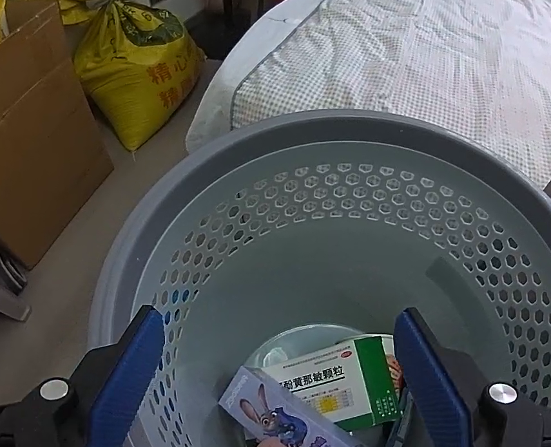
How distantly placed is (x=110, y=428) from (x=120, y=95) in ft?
3.798

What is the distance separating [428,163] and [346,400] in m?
0.201

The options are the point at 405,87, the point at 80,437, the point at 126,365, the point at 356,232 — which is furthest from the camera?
the point at 405,87

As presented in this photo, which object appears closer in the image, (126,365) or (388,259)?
(126,365)

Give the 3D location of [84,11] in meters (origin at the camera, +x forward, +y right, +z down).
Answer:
(0.892, -0.537, -0.586)

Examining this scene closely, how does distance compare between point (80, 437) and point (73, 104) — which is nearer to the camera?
point (80, 437)

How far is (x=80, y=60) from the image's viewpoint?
102.6 cm

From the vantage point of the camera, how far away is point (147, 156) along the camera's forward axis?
1.138m

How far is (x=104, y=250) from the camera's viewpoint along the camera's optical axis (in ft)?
3.125

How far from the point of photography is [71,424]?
0.065 m

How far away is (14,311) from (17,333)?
0.064m

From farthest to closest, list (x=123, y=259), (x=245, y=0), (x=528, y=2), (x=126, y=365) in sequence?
(x=245, y=0) > (x=528, y=2) > (x=123, y=259) > (x=126, y=365)

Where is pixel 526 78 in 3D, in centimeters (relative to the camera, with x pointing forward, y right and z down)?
(47.4, 37.5, -21.3)

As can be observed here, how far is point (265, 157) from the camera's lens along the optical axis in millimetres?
237

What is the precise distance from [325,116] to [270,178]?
0.170 feet

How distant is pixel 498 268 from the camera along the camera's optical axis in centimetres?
24.0

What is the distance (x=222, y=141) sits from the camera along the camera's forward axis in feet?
0.712

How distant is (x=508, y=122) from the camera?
1.359 ft

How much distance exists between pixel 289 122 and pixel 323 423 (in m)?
0.229

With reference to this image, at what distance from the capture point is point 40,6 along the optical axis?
2.230 ft

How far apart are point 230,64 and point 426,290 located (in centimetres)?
37.9

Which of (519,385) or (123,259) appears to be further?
(519,385)

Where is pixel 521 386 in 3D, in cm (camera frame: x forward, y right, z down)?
(20.3, 15.8, 10.6)
